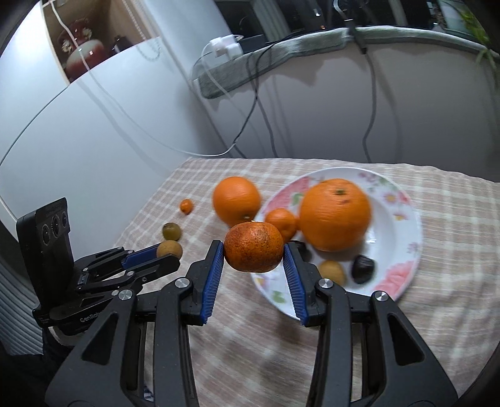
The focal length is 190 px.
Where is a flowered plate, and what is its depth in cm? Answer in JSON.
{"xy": [403, 228], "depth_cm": 14.1}
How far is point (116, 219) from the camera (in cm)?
40.2
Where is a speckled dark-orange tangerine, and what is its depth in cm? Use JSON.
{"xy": [254, 247], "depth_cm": 10.7}
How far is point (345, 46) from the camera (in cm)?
23.1
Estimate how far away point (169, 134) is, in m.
0.496
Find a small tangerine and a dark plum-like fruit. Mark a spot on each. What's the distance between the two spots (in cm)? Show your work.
Small tangerine: pixel (281, 222), depth ≈ 18.3 cm
Dark plum-like fruit: pixel (362, 267), depth ≈ 13.8 cm
Difference in the image plane ≈ 7.5 cm
Depth difference = 18.3 - 13.8 = 4.5 cm
Straight-line distance = √(difference in the image plane² + depth difference²) = √(7.5² + 4.5²) = 8.7 cm
